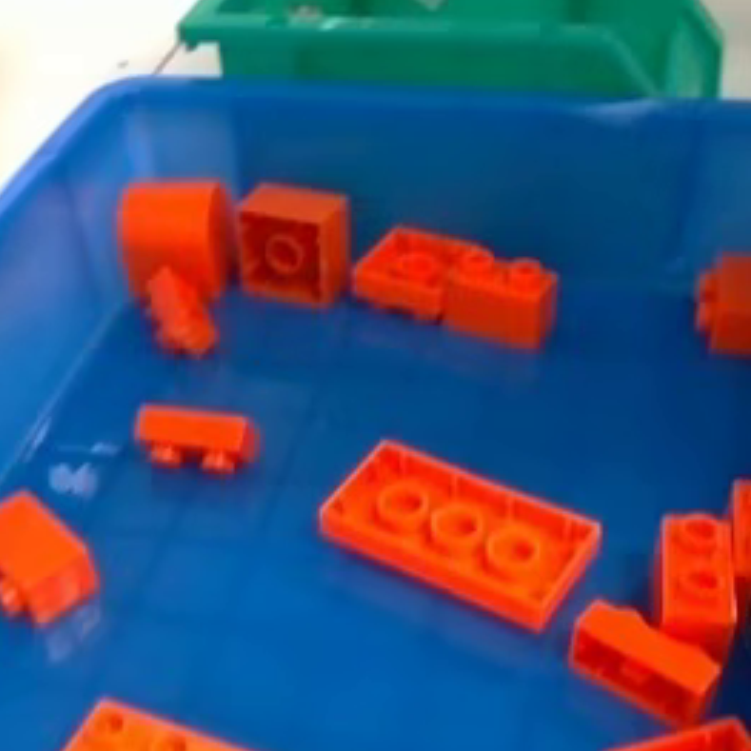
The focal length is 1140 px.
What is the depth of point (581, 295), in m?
0.345
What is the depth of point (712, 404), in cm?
30.0
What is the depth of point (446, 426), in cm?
31.0
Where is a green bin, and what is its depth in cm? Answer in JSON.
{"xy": [561, 1], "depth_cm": 44.3}
